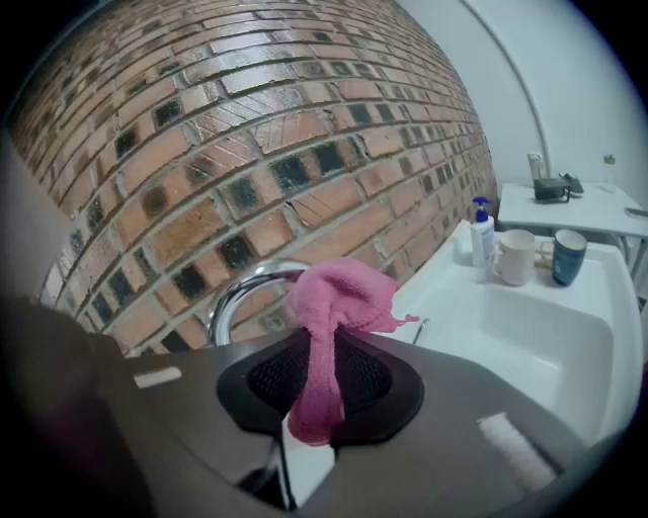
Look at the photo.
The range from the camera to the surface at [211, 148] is 14.6 cm.
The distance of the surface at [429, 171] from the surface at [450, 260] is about 23.1 cm.
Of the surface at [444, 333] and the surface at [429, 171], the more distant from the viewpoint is the surface at [429, 171].
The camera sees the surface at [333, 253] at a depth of 23.7 cm.
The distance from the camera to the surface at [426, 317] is 25.8 cm.
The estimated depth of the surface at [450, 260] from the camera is 32.9 cm.
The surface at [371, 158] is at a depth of 23.8 cm.
